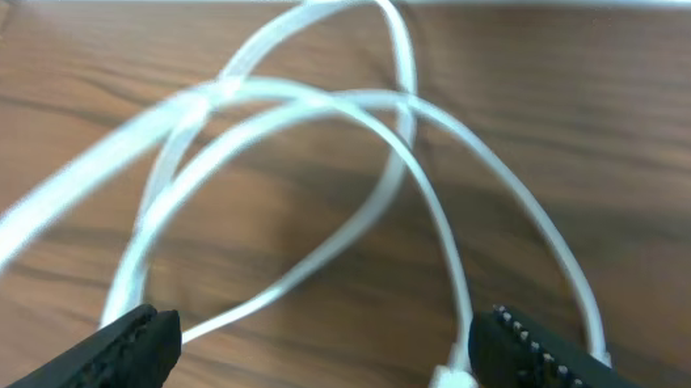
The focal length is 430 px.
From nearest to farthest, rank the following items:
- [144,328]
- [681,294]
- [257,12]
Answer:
[144,328]
[681,294]
[257,12]

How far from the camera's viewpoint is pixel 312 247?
151 millimetres

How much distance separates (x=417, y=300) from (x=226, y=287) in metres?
0.069

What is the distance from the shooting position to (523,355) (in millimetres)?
82

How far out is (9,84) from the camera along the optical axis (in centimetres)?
23.2

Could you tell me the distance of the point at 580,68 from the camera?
147 mm

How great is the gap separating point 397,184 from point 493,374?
0.071 meters

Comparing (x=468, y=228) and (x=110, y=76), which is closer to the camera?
(x=468, y=228)

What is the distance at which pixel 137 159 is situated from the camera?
0.187 metres

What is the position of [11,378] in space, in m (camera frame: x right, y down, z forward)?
(-0.136, 0.075, 0.168)

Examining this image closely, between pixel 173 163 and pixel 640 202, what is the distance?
6.70 inches

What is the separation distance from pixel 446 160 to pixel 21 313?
0.613 ft

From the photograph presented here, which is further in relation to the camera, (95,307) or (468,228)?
(95,307)

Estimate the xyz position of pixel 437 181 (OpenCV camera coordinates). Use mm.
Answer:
(31, -4, 147)

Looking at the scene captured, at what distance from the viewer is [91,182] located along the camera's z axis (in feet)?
0.624

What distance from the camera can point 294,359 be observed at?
140 millimetres

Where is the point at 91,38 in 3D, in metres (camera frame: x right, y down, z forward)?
(-0.141, -0.086, 0.225)

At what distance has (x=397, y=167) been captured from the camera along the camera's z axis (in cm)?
15.2

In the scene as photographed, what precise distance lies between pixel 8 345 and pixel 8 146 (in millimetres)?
105

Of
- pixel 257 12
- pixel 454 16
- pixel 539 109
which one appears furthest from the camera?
pixel 257 12

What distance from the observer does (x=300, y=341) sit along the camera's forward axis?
0.142 meters

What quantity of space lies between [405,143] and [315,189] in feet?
0.121

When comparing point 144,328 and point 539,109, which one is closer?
point 144,328
